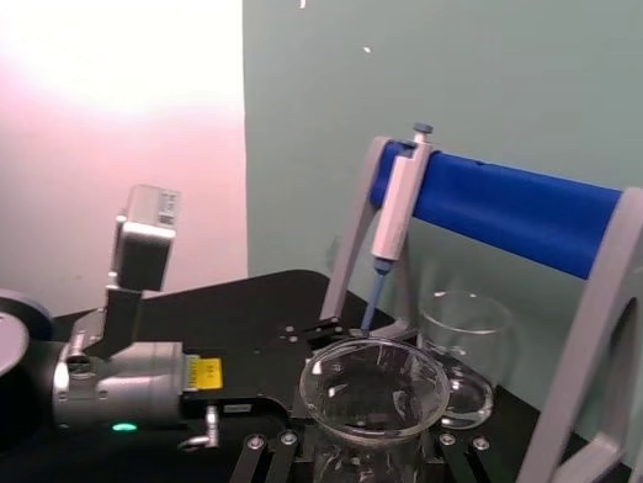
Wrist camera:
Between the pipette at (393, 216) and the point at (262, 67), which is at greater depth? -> The point at (262, 67).
